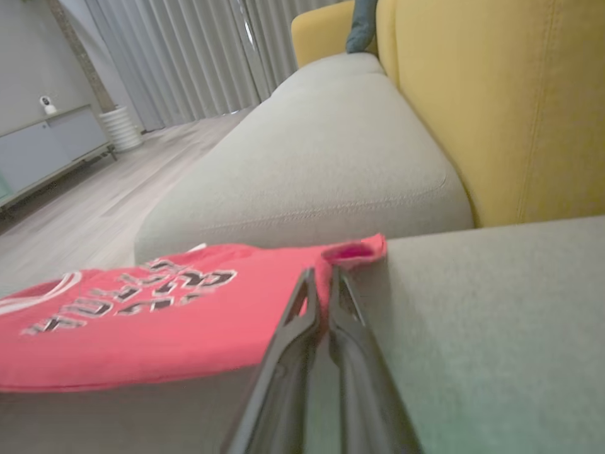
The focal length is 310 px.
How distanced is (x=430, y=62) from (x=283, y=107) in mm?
450

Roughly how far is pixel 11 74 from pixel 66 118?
505 millimetres

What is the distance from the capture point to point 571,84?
27.5 centimetres

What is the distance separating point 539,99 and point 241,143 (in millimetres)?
567

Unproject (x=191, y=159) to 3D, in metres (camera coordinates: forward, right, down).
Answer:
(2.262, -0.774, -0.469)

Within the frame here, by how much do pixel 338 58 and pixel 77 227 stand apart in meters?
1.783

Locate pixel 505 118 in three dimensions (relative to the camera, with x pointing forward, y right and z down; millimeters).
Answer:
(341, 227, -121)

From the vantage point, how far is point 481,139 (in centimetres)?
40.2

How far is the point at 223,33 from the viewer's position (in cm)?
323.2

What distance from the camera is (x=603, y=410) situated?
0.377ft

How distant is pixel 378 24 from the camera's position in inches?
69.15

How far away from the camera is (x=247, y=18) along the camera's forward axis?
313.4 cm

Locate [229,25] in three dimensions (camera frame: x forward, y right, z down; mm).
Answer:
(3191, -709, -1954)

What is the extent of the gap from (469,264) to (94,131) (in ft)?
10.524

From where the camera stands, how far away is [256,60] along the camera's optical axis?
332.0 cm

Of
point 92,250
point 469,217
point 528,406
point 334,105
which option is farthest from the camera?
point 92,250

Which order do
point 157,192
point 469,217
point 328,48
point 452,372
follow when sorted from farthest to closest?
point 328,48
point 157,192
point 469,217
point 452,372

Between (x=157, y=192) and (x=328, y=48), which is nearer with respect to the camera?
(x=157, y=192)

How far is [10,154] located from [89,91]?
4.377ft

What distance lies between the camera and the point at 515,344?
6.01 inches

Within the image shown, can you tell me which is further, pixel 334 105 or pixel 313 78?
pixel 313 78

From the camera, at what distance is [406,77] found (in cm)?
104.0

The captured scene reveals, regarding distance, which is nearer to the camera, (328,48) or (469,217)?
(469,217)
